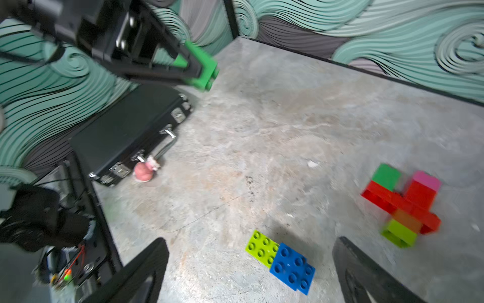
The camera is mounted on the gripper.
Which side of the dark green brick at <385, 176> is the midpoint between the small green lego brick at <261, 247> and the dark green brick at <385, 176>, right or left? Left
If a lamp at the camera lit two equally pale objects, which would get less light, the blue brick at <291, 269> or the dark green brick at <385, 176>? The dark green brick
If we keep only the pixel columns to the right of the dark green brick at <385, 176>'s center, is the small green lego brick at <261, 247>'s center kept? No
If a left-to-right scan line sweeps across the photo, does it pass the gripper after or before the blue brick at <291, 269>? Before
